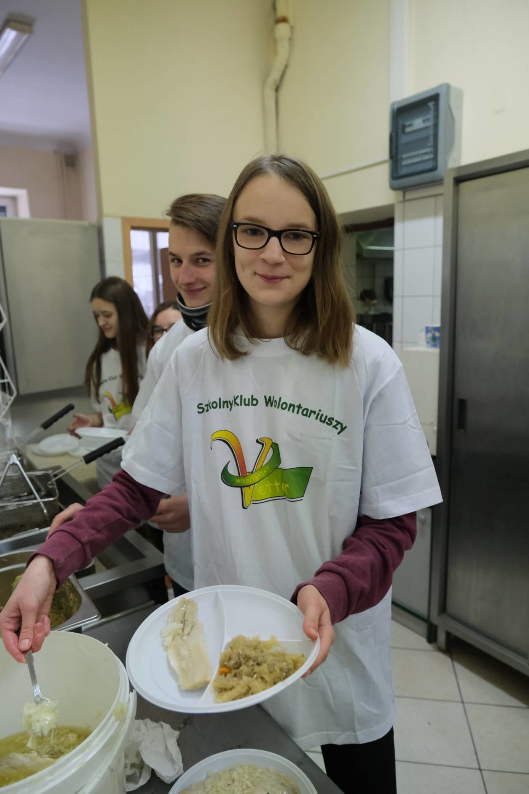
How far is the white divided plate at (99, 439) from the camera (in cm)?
208.6
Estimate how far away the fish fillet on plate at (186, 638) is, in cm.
72.2
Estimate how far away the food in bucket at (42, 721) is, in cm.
64.4
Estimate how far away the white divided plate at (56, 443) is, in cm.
251.8
